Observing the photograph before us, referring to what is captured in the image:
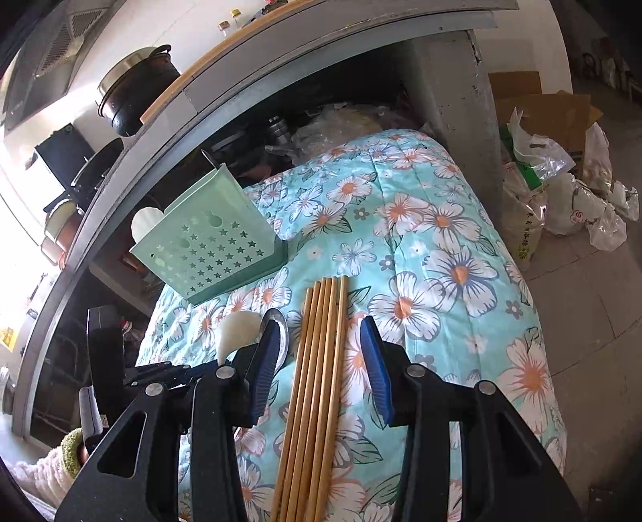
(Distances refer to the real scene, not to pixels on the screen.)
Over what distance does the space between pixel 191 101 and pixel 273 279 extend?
0.340m

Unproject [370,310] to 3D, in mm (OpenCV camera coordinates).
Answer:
(44, 38, 201)

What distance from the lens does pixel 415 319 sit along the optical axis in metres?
0.176

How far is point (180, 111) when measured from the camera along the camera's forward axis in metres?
0.324

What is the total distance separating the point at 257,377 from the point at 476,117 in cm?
53.3

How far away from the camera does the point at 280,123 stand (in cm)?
74.3

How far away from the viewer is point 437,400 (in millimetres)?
61

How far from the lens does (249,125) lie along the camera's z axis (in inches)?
30.59

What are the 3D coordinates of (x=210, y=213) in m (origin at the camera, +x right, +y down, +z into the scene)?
(-0.121, -0.059, 0.257)

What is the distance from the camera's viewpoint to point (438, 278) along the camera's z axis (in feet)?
0.597

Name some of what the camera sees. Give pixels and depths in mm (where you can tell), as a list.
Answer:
- white spoon (146, 219): 313 mm
- cardboard box (556, 120)
- chopsticks (316, 361): 200 mm
- holder (212, 241): 284 mm
- concrete counter (321, 56): 284 mm
- floral quilt (441, 241): 199 mm

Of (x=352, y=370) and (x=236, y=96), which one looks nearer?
(x=352, y=370)

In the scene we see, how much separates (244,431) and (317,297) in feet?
0.496

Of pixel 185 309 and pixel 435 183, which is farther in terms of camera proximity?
pixel 185 309

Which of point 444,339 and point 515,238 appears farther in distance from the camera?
point 515,238

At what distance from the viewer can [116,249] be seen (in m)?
0.890

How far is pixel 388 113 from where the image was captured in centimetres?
52.2

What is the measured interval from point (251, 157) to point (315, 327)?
0.803m
